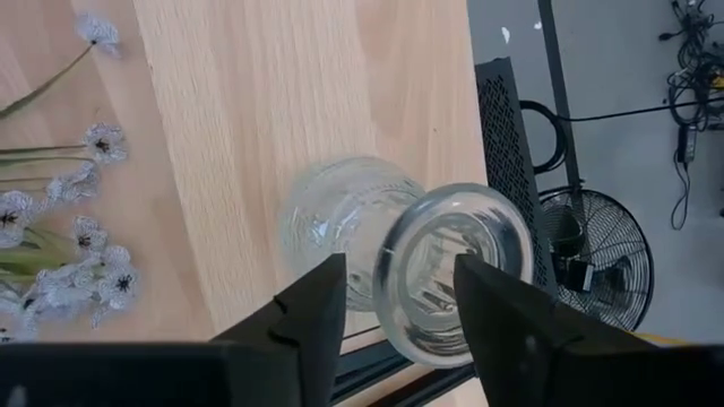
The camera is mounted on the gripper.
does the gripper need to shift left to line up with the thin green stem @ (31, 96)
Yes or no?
Yes.
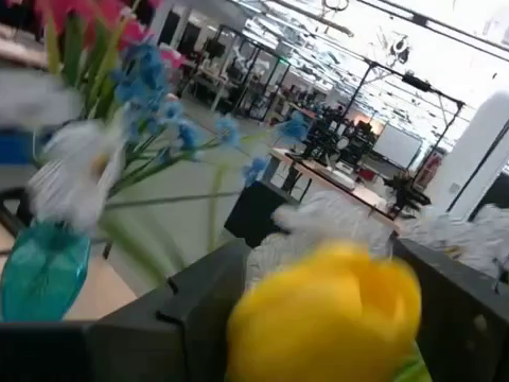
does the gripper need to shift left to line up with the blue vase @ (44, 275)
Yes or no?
Yes.
